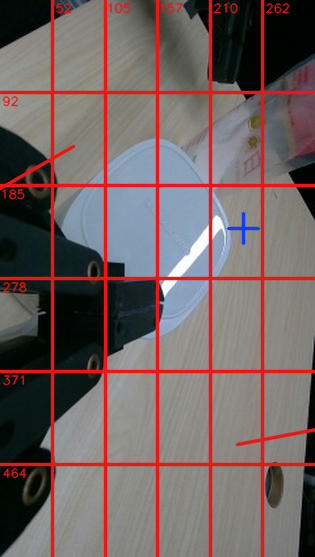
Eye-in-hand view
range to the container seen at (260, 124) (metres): 0.221
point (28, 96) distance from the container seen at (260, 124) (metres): 0.187
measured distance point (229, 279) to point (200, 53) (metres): 0.353
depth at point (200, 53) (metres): 0.435
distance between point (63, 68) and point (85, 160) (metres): 0.087
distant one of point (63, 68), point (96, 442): point (63, 68)
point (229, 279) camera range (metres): 0.377
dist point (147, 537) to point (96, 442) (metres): 0.096
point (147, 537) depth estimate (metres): 0.231
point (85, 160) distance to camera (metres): 0.256
